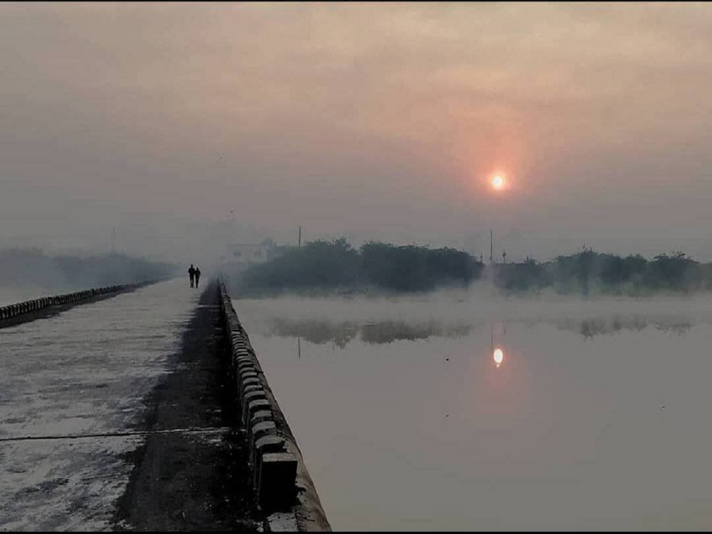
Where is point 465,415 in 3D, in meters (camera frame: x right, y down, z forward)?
(2.40, 3.26, 14.63)

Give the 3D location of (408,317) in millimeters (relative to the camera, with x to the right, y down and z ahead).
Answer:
(3290, 3178, 41844)

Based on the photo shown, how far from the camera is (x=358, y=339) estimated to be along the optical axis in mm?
30016

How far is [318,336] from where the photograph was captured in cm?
3127

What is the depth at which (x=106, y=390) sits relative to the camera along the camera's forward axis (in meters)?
10.9

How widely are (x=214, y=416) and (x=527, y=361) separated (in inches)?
661

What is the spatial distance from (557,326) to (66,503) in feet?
110

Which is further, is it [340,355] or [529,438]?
[340,355]

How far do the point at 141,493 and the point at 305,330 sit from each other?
2810 centimetres

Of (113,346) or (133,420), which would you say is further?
(113,346)

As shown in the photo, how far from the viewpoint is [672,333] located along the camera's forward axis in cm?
3300

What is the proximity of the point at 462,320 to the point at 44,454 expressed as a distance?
3413cm

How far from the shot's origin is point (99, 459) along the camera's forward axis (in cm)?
707

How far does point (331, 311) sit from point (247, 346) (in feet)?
114

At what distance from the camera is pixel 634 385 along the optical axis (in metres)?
19.1

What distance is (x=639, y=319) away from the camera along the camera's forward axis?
135 feet

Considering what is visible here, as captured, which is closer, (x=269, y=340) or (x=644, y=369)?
(x=644, y=369)

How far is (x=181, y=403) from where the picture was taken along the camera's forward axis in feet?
32.0

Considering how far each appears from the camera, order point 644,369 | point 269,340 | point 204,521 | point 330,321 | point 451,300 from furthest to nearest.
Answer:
point 451,300
point 330,321
point 269,340
point 644,369
point 204,521

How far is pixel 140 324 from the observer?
22938 mm

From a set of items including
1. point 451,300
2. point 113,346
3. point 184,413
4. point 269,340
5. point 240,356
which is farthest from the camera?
point 451,300

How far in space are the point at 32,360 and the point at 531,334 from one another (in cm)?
2382

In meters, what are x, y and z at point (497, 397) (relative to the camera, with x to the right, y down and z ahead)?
(3.63, 3.34, 17.12)
